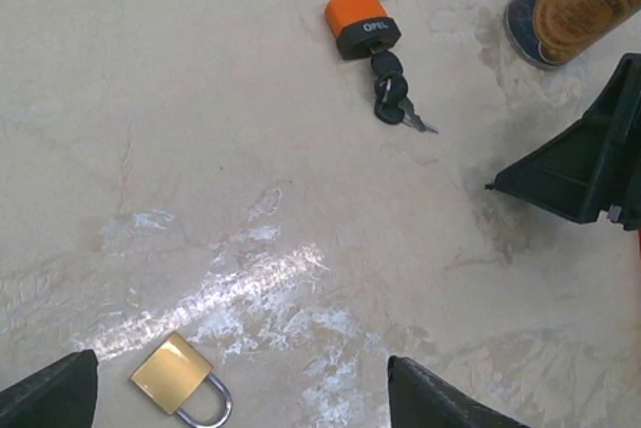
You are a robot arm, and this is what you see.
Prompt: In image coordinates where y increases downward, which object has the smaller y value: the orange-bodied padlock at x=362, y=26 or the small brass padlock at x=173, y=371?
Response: the orange-bodied padlock

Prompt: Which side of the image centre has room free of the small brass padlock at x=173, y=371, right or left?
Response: right

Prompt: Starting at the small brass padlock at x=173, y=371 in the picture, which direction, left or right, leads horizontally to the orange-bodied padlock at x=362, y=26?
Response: right

